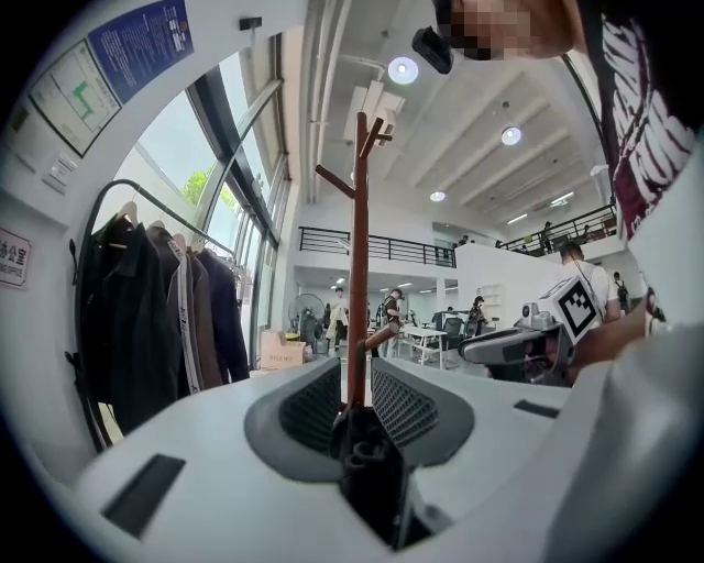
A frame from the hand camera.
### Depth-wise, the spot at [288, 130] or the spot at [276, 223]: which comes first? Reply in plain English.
It's the spot at [288, 130].

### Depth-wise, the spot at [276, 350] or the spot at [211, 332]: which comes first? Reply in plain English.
It's the spot at [211, 332].

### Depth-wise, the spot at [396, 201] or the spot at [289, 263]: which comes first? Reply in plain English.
It's the spot at [289, 263].

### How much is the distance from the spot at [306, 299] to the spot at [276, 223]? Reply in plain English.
~1.97 meters

